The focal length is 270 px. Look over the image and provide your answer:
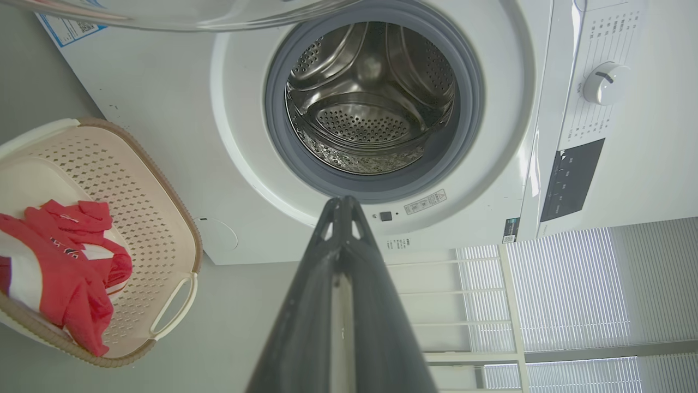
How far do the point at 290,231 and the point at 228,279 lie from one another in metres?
0.345

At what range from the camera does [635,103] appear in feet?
1.272

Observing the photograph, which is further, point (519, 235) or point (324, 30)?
point (519, 235)

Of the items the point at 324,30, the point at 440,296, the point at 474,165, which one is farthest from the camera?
the point at 440,296

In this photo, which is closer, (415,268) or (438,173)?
(438,173)

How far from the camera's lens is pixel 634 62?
35.0 centimetres

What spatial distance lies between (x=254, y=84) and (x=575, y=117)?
1.624 ft

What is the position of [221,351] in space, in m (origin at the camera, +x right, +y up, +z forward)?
(-0.337, -0.439, 0.711)

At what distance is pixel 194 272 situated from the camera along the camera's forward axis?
1.541 ft

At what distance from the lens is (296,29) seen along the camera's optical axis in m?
0.374

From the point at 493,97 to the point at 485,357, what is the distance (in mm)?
1619

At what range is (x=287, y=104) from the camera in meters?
0.461

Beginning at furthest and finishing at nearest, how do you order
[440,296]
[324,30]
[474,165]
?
1. [440,296]
2. [474,165]
3. [324,30]

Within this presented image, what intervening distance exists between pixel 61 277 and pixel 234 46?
35.5 centimetres

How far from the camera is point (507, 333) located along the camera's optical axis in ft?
4.957

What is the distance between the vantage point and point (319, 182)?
522 mm

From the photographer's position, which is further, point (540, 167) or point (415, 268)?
point (415, 268)

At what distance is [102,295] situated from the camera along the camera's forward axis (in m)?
0.329

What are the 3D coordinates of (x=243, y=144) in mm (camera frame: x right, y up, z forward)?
(-185, 80, 483)

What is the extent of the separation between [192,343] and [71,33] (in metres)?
0.659

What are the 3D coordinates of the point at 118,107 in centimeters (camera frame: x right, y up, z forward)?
(-39.6, 14.2, 45.3)

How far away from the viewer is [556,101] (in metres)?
0.380

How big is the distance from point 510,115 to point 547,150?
90 millimetres
